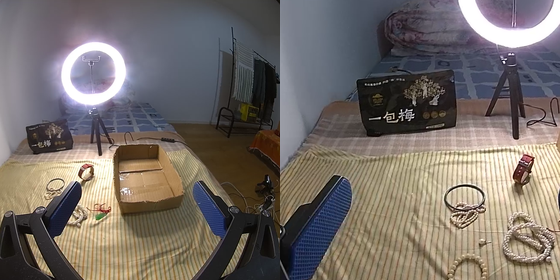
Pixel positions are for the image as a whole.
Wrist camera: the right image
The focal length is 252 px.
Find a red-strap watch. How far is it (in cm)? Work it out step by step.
Pixel: (524, 169)
Endpoints: (518, 185), (527, 154)
Size in pixels = √((527 - 518)² + (185 - 154)²) = 32 px
Real size ≈ 5.9 cm
Depth = focal length · real size / size in pixels = 252 · 5.9 / 32 = 46.5 cm
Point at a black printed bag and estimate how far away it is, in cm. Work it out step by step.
Pixel: (407, 107)
Endpoints: (359, 107), (456, 96)
Size in pixels = √((456 - 359)² + (107 - 96)²) = 98 px
Real size ≈ 23.8 cm
Depth = focal length · real size / size in pixels = 252 · 23.8 / 98 = 61.2 cm
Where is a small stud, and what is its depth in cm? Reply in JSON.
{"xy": [484, 242], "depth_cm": 33.9}
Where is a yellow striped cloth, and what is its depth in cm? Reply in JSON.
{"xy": [379, 258], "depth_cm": 30.9}
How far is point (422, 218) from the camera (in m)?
0.382
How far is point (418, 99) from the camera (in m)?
0.603
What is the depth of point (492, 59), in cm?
126.6
